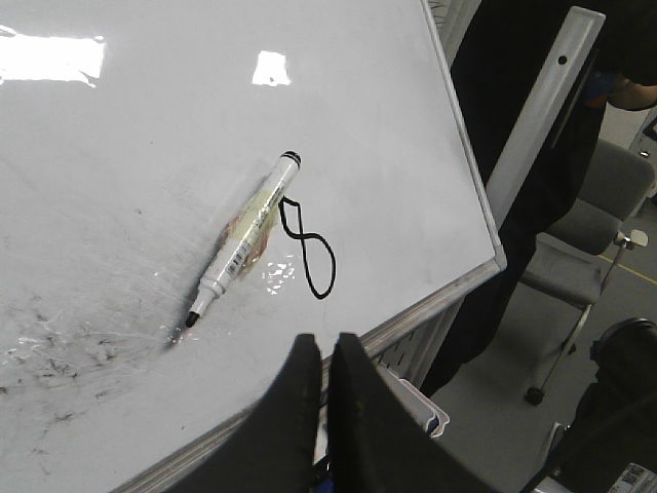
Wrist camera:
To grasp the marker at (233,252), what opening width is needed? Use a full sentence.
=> The span of the marker at (233,252) from edge to edge is 0.7 inches.
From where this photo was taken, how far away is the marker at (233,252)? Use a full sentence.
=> Seen from the camera, the marker at (233,252) lies at a depth of 12.1 inches.
